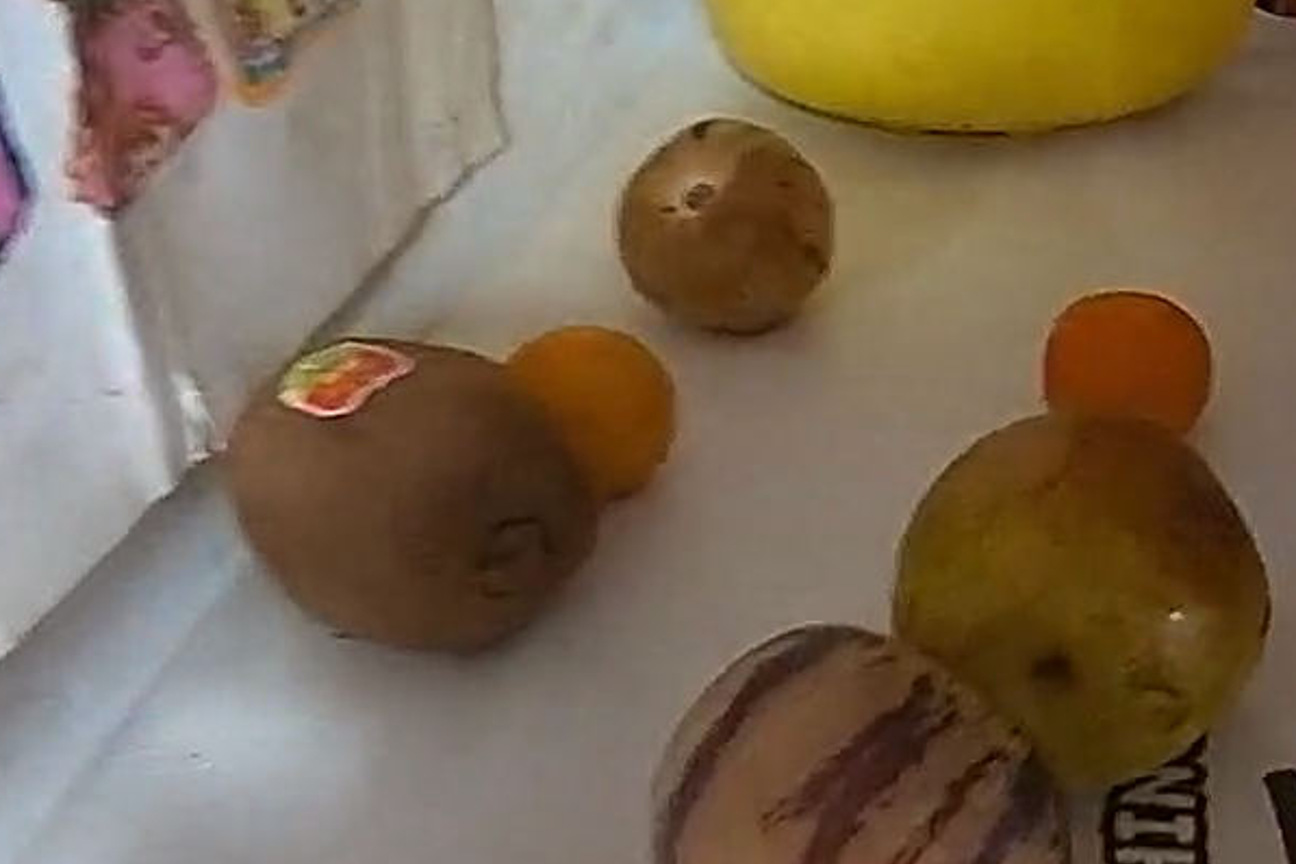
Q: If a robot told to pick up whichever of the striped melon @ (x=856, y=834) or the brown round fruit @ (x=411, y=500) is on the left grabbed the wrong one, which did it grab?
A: The striped melon.
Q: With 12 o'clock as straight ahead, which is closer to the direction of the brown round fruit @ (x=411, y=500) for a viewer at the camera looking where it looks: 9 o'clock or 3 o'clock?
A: 9 o'clock.
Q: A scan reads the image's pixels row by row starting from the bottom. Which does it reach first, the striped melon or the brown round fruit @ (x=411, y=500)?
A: The striped melon.
